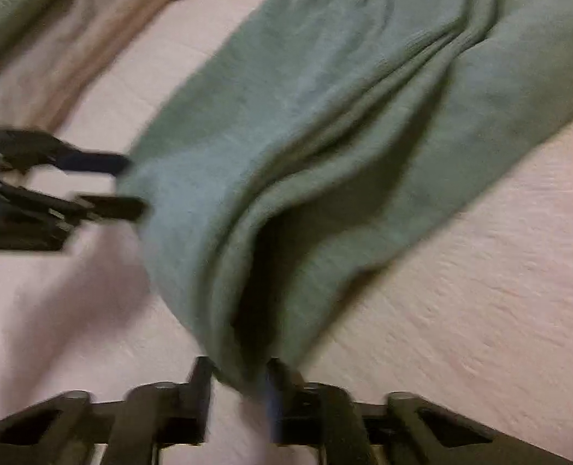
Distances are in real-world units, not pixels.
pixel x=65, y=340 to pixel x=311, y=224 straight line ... 21 centimeters.
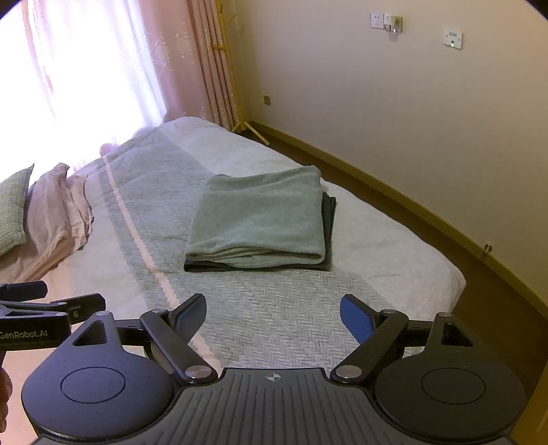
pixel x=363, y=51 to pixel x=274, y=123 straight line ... 105 centimeters.
